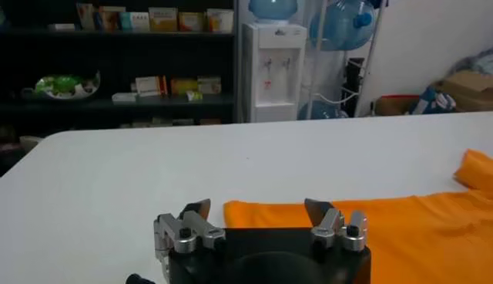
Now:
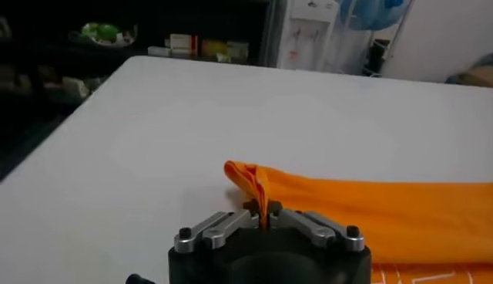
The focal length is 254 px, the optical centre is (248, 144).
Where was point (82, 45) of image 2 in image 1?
[40, 101]
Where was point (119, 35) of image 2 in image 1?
[78, 86]
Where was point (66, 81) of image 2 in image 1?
[23, 141]
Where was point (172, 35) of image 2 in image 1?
[137, 79]
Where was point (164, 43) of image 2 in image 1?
[130, 88]
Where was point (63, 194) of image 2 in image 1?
out of view
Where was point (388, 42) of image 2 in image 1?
[363, 59]
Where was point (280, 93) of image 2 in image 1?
[240, 166]
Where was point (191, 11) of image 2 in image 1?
[155, 52]
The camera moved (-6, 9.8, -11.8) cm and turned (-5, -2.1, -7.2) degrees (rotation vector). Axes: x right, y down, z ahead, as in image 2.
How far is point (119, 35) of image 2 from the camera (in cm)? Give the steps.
In image 1: (78, 86)
Lens distortion: small
Without the rotation = (78, 86) rotated by (5, 2.1, 7.2) degrees = (97, 43)
Parallax in x = 97 - 119 = -22 px
Pixels from centre = 97 - 248 = -151 px
Depth = (focal length * move right - pixels from centre * move ahead) / parallax = (254 * (-6) - (-151) * (-11.8)) / (-22) = (-1524 - 1781.8) / (-22) = -3305.8 / (-22) = 150.3 cm
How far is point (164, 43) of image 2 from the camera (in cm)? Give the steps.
In image 1: (130, 88)
Lens distortion: small
Without the rotation = (130, 88) rotated by (5, 2.1, 7.2) degrees = (148, 51)
Parallax in x = 148 - 164 = -16 px
Pixels from centre = 148 - 248 = -100 px
Depth = (focal length * move right - pixels from centre * move ahead) / parallax = (254 * (-6) - (-100) * (-11.8)) / (-16) = (-1524 - 1180) / (-16) = -2704 / (-16) = 169.0 cm
